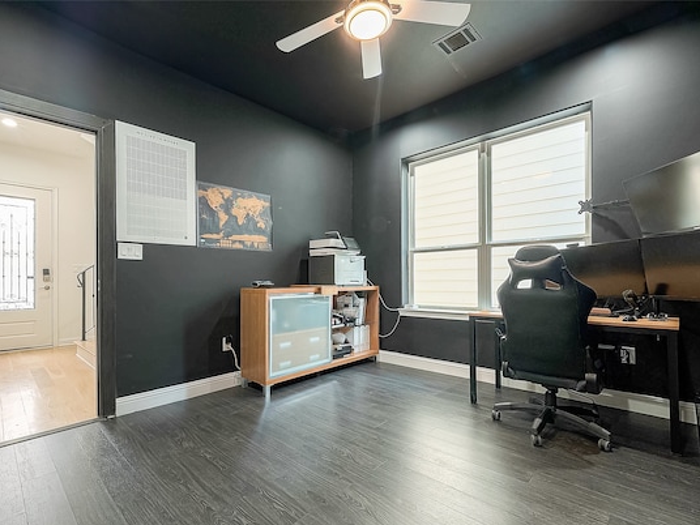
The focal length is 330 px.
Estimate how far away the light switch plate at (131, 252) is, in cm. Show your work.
Endpoints: (116, 251), (143, 251)
True size ≈ 20.2 cm
Size in pixels = 143 − 116 = 27 px
Distance = focal length × true size / size in pixels = 330 × 20.2 / 27 = 246.9 cm
